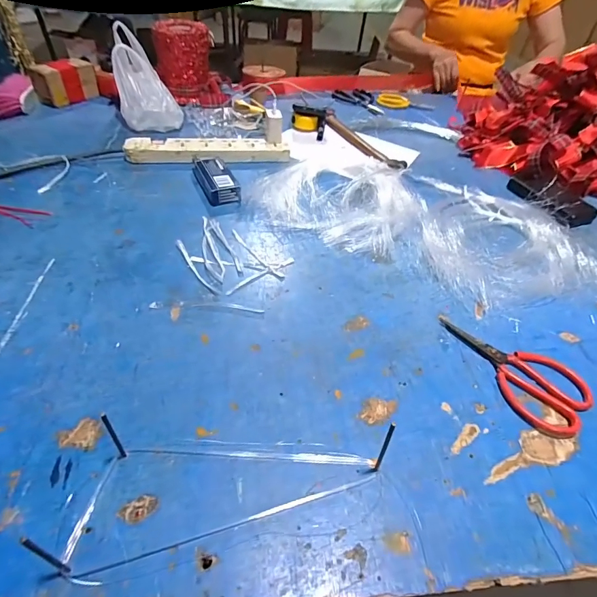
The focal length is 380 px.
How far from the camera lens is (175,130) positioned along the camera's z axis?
849mm

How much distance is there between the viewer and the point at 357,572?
0.307 meters

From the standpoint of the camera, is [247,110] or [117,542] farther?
[247,110]

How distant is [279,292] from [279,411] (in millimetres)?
175

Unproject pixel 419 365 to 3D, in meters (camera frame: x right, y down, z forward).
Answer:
(0.143, 0.079, 0.451)

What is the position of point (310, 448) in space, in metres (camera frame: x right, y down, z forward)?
(0.011, 0.144, 0.368)

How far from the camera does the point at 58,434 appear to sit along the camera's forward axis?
0.359m

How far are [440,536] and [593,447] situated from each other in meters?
0.200

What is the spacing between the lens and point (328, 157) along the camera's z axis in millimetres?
823

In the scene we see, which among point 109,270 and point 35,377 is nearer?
point 35,377

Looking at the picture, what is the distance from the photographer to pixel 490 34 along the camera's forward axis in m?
1.177

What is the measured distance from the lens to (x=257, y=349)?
450 millimetres

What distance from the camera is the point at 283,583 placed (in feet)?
0.975

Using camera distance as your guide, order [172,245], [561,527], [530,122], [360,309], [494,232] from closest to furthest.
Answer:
1. [561,527]
2. [360,309]
3. [172,245]
4. [494,232]
5. [530,122]

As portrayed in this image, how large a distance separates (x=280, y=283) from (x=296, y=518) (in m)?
0.293

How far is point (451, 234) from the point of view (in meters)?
0.634

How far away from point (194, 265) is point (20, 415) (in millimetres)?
262

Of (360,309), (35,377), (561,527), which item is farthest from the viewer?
(360,309)

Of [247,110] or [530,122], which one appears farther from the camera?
[247,110]

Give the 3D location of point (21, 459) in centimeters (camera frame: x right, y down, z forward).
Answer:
(-24.6, 14.4, 34.2)

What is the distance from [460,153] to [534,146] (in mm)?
147

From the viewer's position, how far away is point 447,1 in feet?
3.854

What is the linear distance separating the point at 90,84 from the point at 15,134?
24.2 cm
